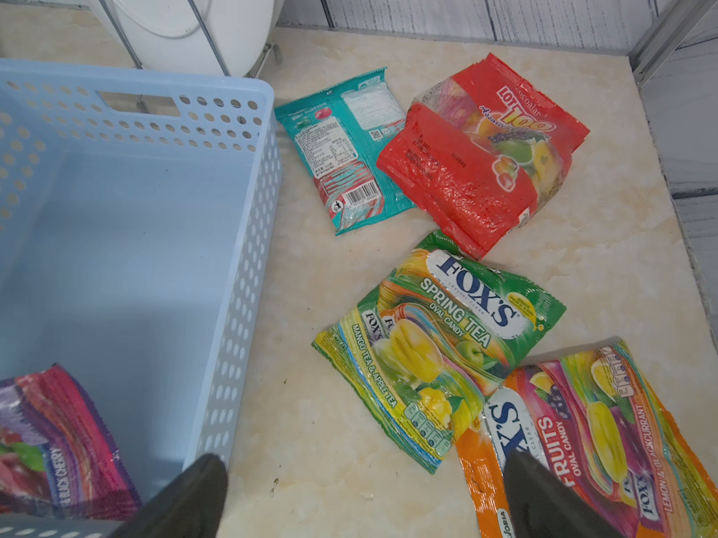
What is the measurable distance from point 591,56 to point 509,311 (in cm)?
37.0

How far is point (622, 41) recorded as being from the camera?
38.7cm

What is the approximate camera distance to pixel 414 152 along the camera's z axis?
266 mm

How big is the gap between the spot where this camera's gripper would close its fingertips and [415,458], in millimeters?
154

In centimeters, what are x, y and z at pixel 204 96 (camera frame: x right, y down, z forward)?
(-12.8, -13.3, 26.2)

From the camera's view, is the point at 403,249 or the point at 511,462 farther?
the point at 403,249

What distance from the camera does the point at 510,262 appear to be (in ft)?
0.950

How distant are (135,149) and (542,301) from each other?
0.407 meters

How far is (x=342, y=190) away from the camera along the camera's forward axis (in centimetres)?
29.6

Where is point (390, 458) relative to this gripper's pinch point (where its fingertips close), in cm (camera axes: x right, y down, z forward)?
(2.2, 8.3, 13.6)

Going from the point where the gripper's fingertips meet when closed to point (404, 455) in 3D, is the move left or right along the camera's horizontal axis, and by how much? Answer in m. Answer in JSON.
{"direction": "right", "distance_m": 0.033}

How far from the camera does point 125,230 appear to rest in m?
0.291

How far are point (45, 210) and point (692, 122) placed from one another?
0.688 metres

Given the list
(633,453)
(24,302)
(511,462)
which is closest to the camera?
(511,462)

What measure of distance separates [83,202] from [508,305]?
40.5cm

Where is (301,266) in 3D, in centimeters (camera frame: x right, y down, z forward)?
(-5.4, -0.1, 28.5)

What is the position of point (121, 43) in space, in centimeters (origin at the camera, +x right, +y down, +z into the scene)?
(-21.9, -19.4, 29.6)

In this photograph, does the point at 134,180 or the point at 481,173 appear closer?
the point at 481,173

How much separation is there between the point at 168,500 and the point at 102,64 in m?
0.486

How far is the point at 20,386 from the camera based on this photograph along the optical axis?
19.5 cm

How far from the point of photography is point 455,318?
0.817ft

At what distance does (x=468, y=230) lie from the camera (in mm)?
265

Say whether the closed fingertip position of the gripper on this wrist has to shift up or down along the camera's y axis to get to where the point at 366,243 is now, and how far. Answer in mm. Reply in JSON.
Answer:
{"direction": "up", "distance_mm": 78}

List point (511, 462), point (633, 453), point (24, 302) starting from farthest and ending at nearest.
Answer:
point (24, 302) > point (633, 453) > point (511, 462)

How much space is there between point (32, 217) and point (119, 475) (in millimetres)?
241

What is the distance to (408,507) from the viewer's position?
21.6 cm

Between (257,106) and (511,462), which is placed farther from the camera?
(257,106)
